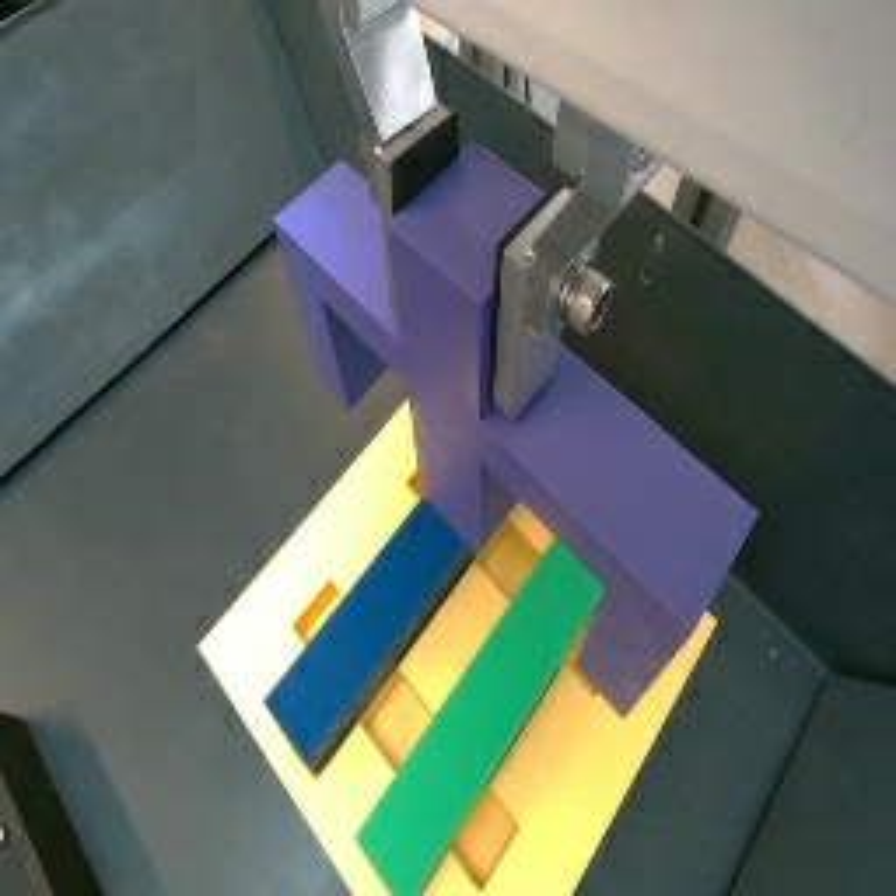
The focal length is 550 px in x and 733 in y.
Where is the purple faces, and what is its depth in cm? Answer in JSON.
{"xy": [474, 334], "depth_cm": 12.7}
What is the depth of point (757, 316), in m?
0.287
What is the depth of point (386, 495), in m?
0.376
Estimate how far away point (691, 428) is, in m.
0.372
